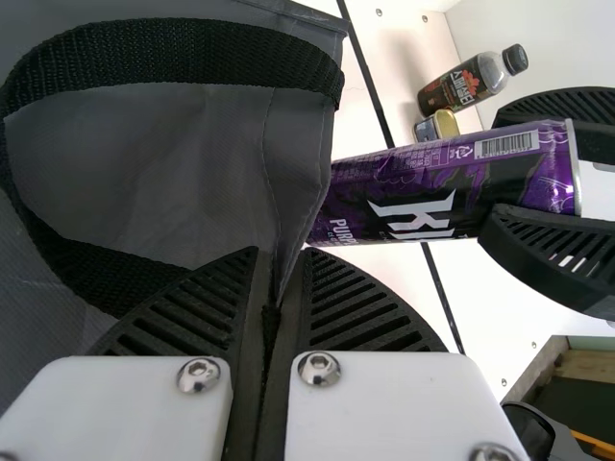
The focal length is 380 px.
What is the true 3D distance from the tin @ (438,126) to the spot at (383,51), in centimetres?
15.8
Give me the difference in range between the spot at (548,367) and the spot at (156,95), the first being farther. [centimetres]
178.4
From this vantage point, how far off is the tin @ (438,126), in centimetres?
57.9
